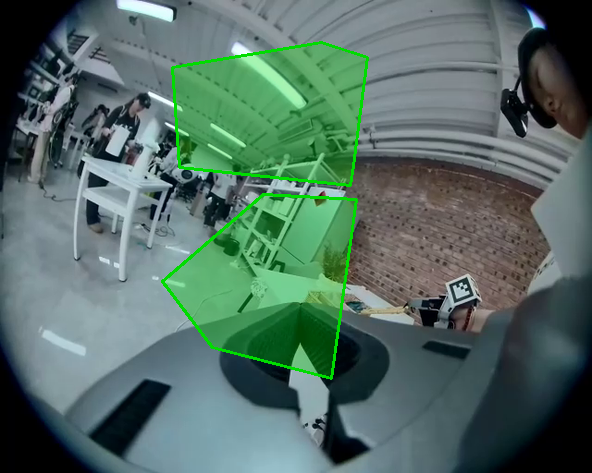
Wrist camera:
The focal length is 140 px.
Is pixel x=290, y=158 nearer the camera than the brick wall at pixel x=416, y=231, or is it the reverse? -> brick wall at pixel x=416, y=231
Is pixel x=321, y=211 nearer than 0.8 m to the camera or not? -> no
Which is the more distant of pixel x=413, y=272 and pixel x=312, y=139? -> pixel x=312, y=139
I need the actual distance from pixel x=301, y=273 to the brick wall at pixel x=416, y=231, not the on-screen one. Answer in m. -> 1.33
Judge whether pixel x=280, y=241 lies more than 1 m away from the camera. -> yes
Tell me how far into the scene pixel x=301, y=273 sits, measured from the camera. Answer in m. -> 1.33
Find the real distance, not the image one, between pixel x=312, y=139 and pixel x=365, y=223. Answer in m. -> 1.72
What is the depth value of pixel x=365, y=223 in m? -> 1.72
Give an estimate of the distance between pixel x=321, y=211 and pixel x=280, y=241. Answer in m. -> 0.65
